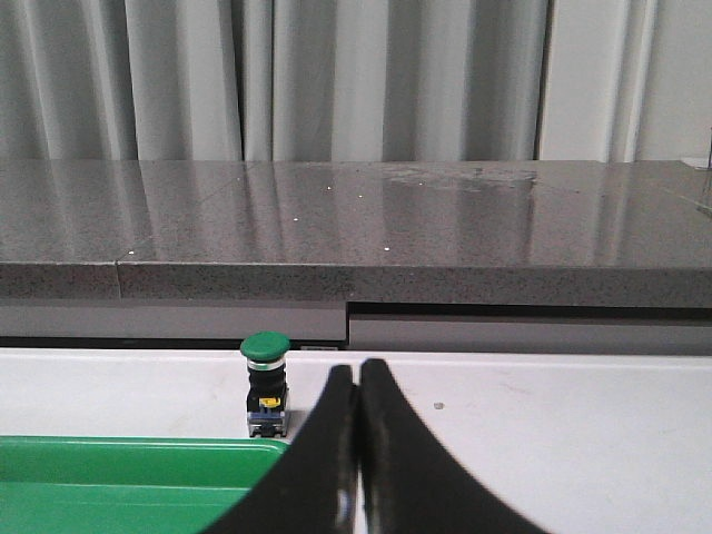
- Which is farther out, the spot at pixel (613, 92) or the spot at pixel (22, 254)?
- Between the spot at pixel (613, 92) and the spot at pixel (22, 254), the object deeper in the scene is the spot at pixel (613, 92).
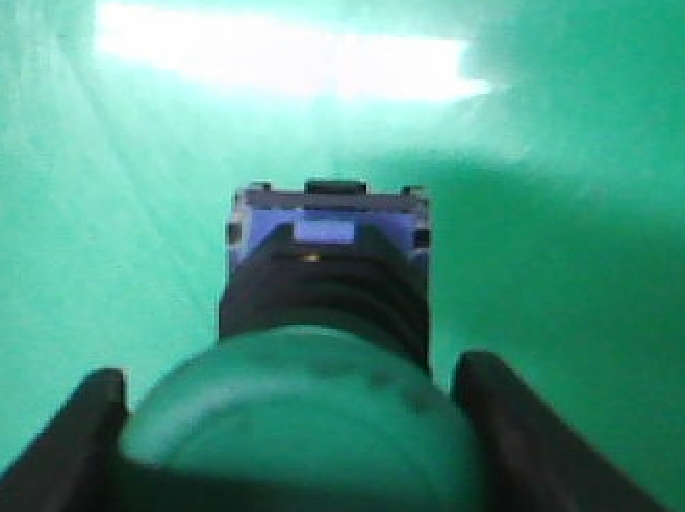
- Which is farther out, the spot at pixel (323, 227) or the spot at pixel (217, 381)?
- Between the spot at pixel (323, 227) and the spot at pixel (217, 381), the object deeper in the scene is the spot at pixel (323, 227).
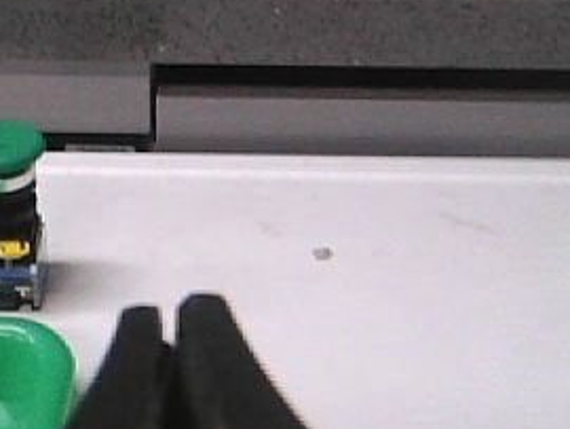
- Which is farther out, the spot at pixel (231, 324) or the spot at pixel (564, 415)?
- Between the spot at pixel (231, 324) and the spot at pixel (564, 415), the object deeper in the scene is the spot at pixel (564, 415).
